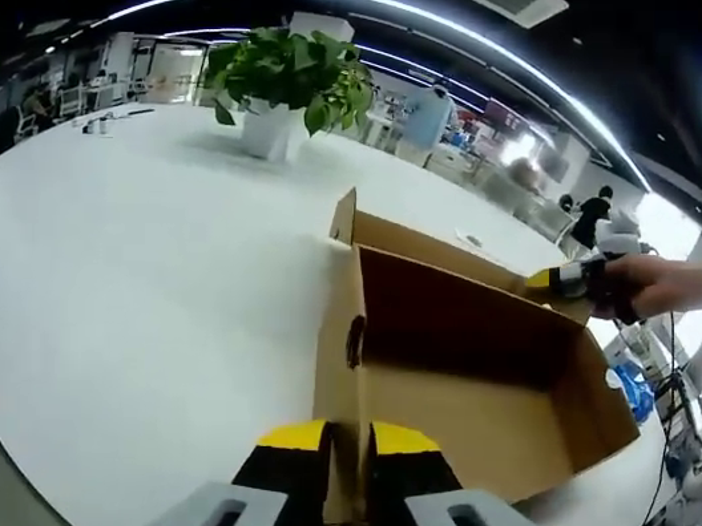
> Less than 0.6 m from the camera: is that where the point at (228, 291) is?
Yes
> Less than 2 m from the camera: is that where the point at (539, 149) is?
No
> Less than 0.2 m from the camera: is that where the point at (329, 56) is?
No
> Less than 0.4 m from the camera: is that where the point at (255, 128) is?
No
> Less than 0.38 m from the camera: is that where the point at (249, 129) is?
No
> Less than 0.24 m from the camera: is that where the point at (204, 205) is?
No
> Could you check if the point at (345, 448) is closer to the camera than 0.04 m?
No
> For the log: distance between the point at (204, 205) and the point at (228, 291)?
Approx. 0.171 m
